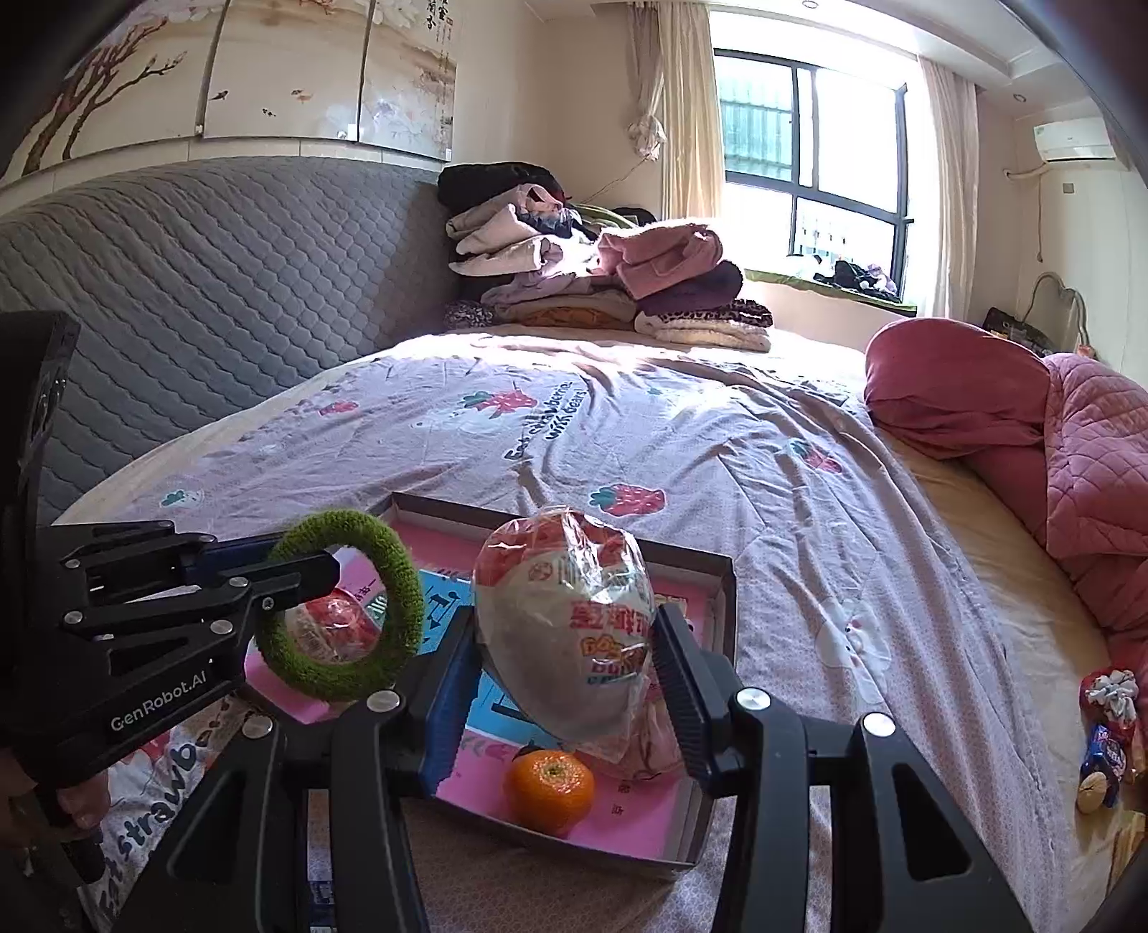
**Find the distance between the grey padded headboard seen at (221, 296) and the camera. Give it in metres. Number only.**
0.586

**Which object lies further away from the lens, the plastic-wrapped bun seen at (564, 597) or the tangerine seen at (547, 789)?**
tangerine

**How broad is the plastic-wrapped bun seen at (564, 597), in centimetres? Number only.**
4.2

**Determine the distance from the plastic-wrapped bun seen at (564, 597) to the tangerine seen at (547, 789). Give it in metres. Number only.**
0.115

